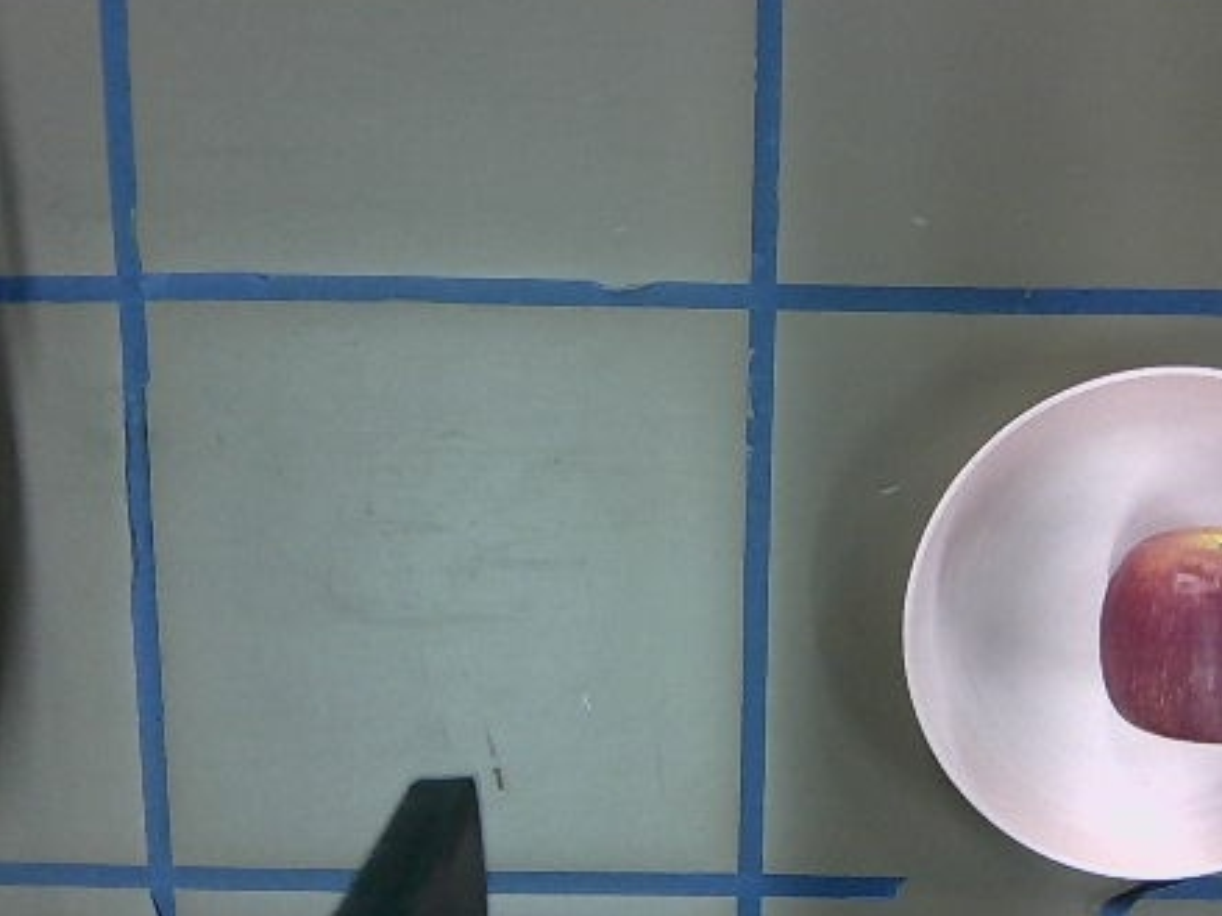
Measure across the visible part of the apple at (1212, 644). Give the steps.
Actual span ≈ 7.7 cm
Edge pixels: (1212, 527), (1212, 741)
Span in the image = 741 - 527 = 214 px
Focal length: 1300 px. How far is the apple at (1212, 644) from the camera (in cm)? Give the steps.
Depth = focal length · actual span / span in the image = 1300 · 7.7 / 214 = 46.8 cm
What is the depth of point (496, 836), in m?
0.530
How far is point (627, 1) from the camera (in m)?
0.481
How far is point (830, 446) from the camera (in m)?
0.509
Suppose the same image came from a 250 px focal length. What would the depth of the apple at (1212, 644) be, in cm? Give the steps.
Depth = focal length · actual span / span in the image = 250 · 7.7 / 214 = 9.0 cm
